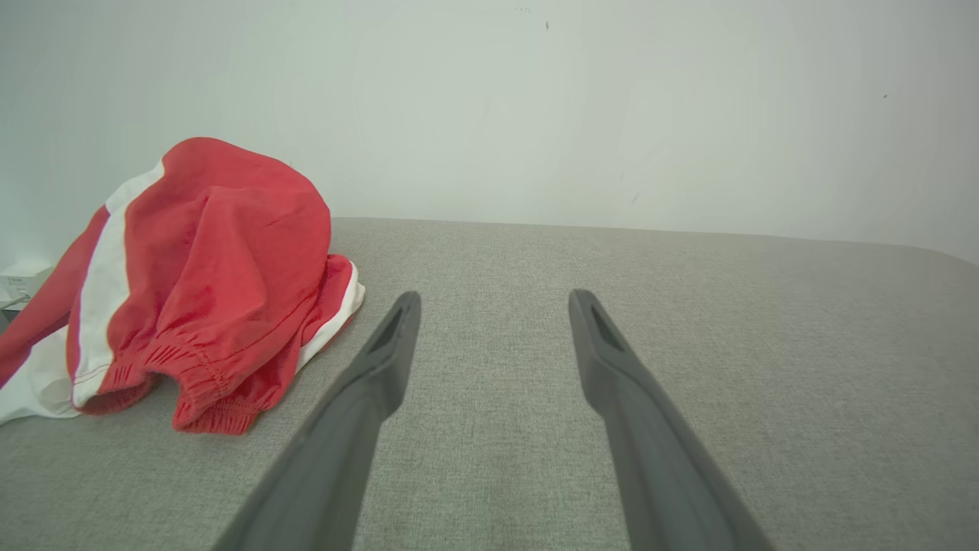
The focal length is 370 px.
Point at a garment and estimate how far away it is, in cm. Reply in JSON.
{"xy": [198, 275], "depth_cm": 22.6}
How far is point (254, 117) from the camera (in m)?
0.590
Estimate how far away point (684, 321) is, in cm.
30.2
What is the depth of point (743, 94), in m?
0.567
